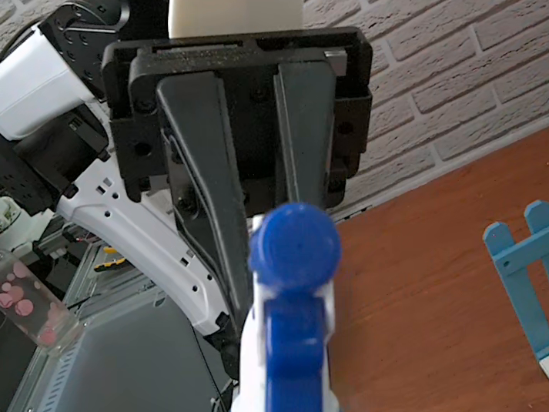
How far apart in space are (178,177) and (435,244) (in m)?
0.536

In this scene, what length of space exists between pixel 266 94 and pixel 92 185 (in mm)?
352

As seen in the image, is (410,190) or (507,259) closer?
(507,259)

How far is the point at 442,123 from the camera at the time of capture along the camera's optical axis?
780 millimetres

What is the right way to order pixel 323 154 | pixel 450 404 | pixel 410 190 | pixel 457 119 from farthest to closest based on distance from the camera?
pixel 410 190 > pixel 457 119 > pixel 450 404 > pixel 323 154

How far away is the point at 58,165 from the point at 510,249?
39.8cm

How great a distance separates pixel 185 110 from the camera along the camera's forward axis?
0.554 feet

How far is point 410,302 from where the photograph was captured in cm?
62.6

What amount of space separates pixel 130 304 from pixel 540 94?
75.7 centimetres

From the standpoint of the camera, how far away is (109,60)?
0.622ft

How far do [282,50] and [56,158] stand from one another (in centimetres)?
35.6

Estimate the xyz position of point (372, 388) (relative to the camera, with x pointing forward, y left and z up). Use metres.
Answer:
(0.577, -0.108, -0.182)

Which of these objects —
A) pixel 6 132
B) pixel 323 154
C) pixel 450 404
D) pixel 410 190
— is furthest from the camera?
pixel 410 190

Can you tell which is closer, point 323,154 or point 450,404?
point 323,154

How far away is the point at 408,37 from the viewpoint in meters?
0.708

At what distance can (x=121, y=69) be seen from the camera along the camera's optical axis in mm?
193

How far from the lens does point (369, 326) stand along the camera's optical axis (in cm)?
63.7

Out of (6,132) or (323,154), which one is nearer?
(323,154)

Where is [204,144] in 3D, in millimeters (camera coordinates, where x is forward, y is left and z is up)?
(164, 22, 19)

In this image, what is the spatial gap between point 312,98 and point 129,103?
72mm

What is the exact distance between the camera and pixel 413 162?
819 mm

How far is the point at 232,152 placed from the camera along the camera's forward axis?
16.3 cm

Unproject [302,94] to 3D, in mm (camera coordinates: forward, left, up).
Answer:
(175, -10, 36)
